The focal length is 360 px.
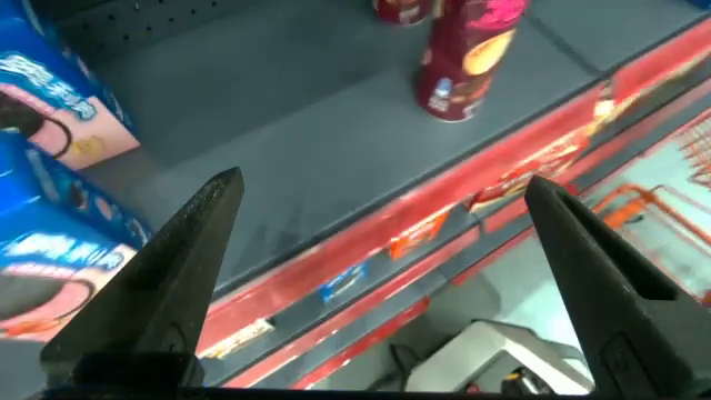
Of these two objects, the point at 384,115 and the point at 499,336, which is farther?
the point at 499,336

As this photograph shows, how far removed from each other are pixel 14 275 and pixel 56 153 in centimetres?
13.3

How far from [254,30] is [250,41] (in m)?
0.016

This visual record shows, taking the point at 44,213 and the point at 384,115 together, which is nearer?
the point at 44,213

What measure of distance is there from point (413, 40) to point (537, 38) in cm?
15.4

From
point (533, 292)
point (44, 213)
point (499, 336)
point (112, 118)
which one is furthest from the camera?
point (533, 292)

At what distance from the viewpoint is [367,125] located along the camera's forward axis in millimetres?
346

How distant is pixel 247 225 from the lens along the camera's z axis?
0.300m

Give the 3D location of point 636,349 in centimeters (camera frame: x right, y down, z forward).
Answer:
(6.5, 3.4, 8.3)

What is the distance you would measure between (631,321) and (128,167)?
14.08 inches

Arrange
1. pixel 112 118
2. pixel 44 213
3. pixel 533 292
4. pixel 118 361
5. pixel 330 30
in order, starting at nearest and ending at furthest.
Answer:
pixel 118 361
pixel 44 213
pixel 112 118
pixel 330 30
pixel 533 292

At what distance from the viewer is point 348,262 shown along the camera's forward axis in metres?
0.310

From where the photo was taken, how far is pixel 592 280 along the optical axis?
0.327 feet

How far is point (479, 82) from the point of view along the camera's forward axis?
316 mm

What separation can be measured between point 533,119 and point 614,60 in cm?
14.4

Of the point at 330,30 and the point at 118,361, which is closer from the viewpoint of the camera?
the point at 118,361

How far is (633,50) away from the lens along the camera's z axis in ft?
1.366

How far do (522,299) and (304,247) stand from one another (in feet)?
3.704

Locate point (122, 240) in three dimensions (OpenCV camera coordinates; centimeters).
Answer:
(-14.5, 2.2, 22.4)

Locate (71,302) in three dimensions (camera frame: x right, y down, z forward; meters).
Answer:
(-0.182, 0.063, 0.230)

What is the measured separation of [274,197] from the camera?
31.1 centimetres

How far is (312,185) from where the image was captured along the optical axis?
0.317 m

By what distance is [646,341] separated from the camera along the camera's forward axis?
0.081m
